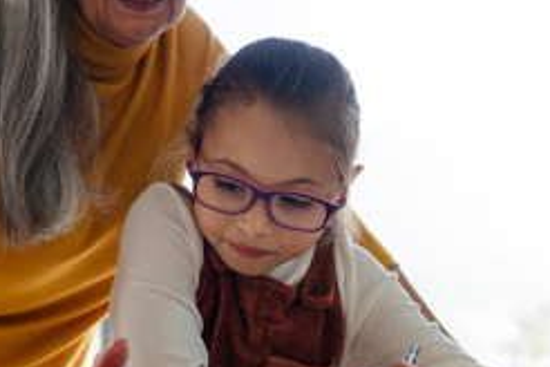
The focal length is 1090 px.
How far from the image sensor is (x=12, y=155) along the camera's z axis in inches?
43.5

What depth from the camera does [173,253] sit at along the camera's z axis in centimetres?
103

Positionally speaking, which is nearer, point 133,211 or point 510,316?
point 133,211

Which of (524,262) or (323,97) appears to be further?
(524,262)

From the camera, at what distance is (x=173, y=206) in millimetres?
1076

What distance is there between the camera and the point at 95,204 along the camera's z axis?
122cm

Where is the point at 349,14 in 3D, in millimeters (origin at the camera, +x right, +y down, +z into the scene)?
(212, -478, 3069)

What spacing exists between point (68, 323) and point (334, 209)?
47 centimetres

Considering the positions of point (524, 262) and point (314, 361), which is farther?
point (524, 262)

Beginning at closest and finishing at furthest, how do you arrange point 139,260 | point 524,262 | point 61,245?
1. point 139,260
2. point 61,245
3. point 524,262

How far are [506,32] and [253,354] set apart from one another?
1942 mm

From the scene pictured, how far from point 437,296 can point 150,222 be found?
1.97 m

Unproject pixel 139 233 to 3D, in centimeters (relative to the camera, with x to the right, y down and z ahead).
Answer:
(-13, 5, 105)

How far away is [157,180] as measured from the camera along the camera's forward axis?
126 cm

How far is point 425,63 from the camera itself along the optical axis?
2935 millimetres

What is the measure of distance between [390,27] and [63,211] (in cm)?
199

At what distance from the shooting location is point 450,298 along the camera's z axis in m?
2.91

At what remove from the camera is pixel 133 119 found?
130 cm

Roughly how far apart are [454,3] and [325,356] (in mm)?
1976

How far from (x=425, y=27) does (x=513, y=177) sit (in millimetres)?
476

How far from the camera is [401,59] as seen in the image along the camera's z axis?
2975mm

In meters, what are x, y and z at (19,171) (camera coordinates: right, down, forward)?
(-0.26, -0.01, 1.11)

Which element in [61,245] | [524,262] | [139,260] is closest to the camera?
[139,260]
